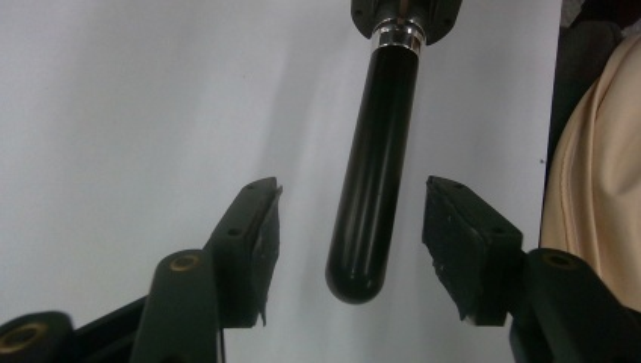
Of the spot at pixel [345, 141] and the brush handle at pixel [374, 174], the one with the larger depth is the spot at pixel [345, 141].
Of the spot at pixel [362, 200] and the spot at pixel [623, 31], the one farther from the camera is the spot at pixel [623, 31].
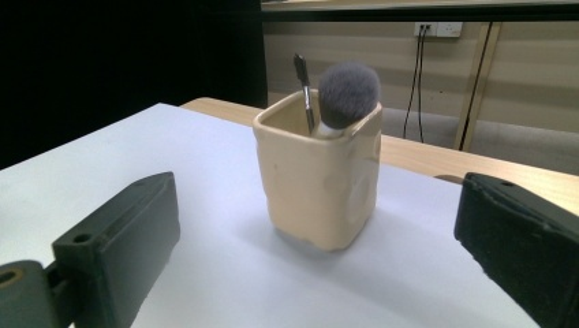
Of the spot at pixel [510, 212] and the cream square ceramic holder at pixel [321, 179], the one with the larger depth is the cream square ceramic holder at pixel [321, 179].
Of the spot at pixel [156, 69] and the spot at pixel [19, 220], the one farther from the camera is the spot at pixel [156, 69].
